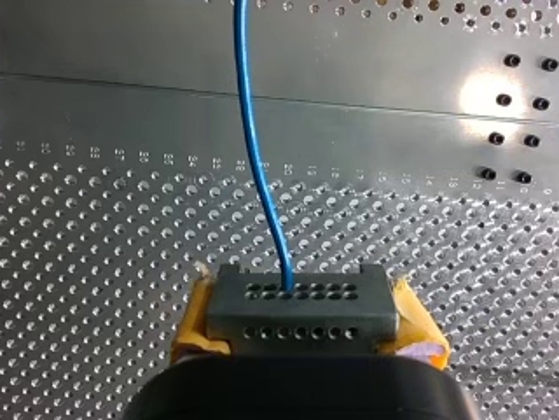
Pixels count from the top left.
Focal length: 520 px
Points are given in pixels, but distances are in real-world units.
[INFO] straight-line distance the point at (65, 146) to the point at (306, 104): 20cm
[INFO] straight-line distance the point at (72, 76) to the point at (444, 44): 29cm
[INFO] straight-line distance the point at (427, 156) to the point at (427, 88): 5cm
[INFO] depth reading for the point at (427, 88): 42cm
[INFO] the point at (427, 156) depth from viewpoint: 44cm
